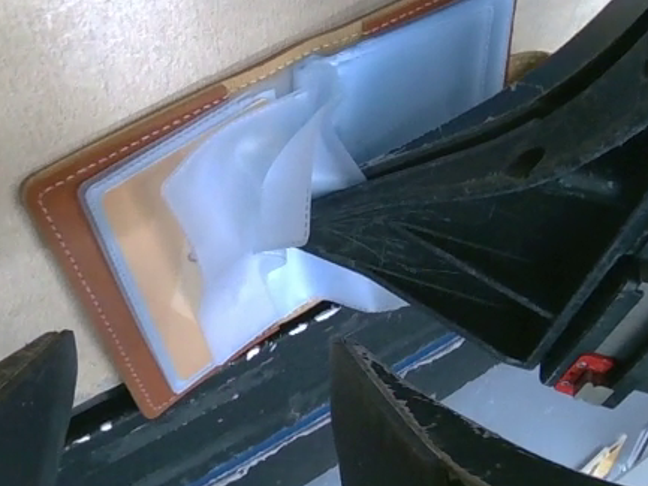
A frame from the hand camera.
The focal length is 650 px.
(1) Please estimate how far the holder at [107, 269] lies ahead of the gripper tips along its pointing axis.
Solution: It's 3.2cm.
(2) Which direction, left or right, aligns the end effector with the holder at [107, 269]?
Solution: Left, as far as I can tell.
